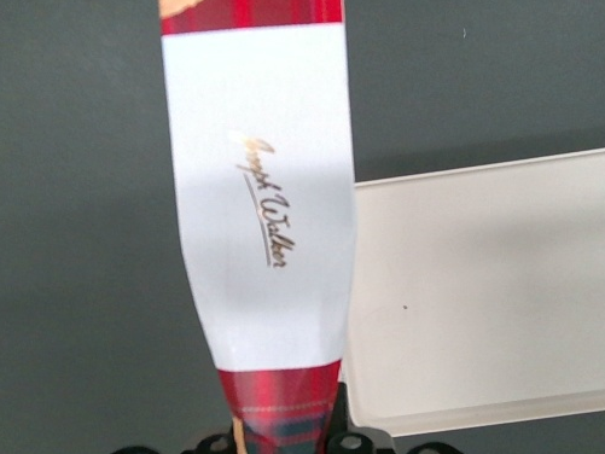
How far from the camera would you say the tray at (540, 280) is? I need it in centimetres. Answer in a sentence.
The distance from the camera to the tray at (540, 280) is 44.2 cm.
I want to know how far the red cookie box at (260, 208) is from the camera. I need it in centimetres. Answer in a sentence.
Measured from the camera, the red cookie box at (260, 208) is 10.5 cm away.
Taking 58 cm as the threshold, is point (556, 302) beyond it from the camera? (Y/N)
N
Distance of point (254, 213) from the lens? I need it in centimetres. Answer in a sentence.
Point (254, 213) sits 10.5 cm from the camera.
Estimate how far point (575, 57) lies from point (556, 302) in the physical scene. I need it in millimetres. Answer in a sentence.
The segment joining point (556, 302) and point (575, 57) has a length of 228 mm.
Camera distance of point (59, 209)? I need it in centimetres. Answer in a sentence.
In this image, the depth of point (59, 209) is roughly 45.6 cm.
